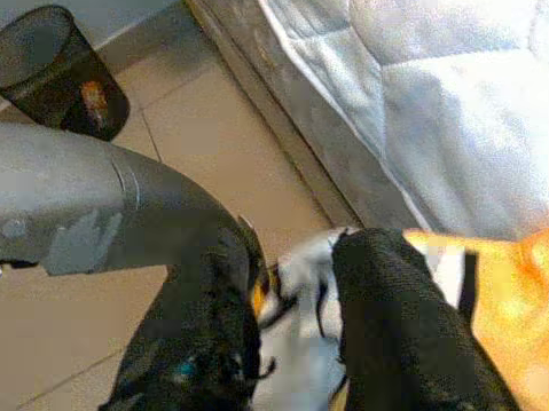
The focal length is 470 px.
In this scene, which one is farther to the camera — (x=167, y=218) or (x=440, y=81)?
(x=167, y=218)

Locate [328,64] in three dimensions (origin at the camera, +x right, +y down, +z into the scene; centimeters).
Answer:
(3.6, -9.5, 31.5)

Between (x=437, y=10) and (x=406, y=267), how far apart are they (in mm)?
193

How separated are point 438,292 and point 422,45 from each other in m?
0.194

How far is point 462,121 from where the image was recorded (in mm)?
224

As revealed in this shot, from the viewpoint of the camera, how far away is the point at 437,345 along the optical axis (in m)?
0.064

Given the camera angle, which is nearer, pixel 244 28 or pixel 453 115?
pixel 453 115

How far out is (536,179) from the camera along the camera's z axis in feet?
0.649

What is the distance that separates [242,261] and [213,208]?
35.4 centimetres

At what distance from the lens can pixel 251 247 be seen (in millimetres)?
97

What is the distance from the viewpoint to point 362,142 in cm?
31.6

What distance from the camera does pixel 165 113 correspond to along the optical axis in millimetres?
1059

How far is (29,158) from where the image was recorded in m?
0.287

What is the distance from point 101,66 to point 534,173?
966 mm

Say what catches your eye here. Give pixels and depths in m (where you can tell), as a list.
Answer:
- black wastebasket (54,68): 0.929 m
- tiled floor (37,324)

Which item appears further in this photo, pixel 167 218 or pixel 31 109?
pixel 31 109

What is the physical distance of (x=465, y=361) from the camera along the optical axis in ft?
0.204

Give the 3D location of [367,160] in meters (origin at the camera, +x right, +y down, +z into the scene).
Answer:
(0.066, -0.032, 0.337)
